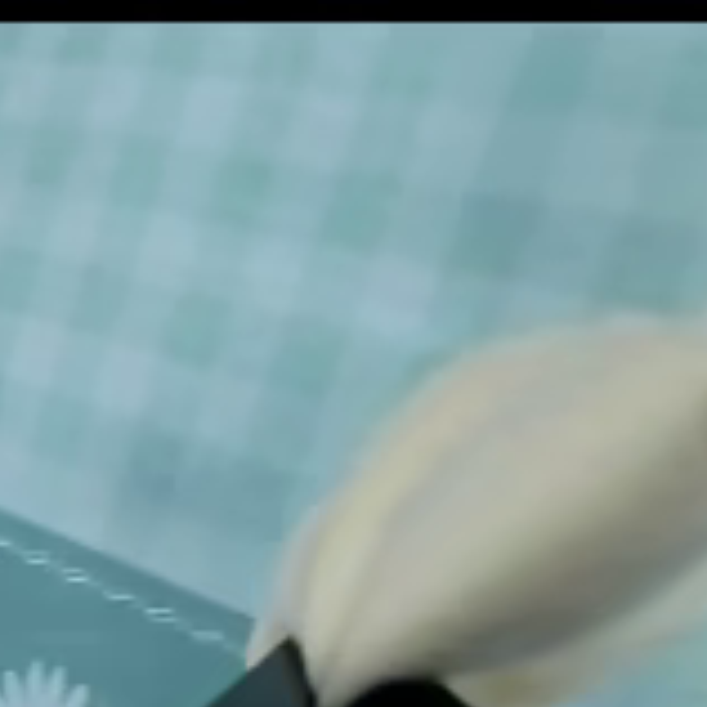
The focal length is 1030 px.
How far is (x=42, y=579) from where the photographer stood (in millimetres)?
611

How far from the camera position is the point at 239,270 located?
0.57 meters

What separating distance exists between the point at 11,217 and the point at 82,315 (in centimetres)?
9.4

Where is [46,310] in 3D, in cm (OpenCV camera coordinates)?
(-19.1, -2.6, 64.0)

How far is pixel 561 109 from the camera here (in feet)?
1.64

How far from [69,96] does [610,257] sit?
0.36 m

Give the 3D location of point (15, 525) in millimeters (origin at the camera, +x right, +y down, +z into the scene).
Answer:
(-211, 107, 628)

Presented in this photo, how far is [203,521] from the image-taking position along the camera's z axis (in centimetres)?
56.2

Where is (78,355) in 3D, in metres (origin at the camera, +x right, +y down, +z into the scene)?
(-0.168, 0.001, 0.623)

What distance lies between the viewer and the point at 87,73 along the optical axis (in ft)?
2.14

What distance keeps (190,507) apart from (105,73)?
0.28 metres

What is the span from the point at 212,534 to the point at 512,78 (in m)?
0.28

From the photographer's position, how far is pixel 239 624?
0.54m

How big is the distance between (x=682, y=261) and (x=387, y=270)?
5.69 inches

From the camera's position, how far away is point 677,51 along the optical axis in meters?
0.48

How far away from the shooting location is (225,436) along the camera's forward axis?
56.3cm

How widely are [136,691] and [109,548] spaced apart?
3.33 inches

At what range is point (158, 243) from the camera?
1.979 feet
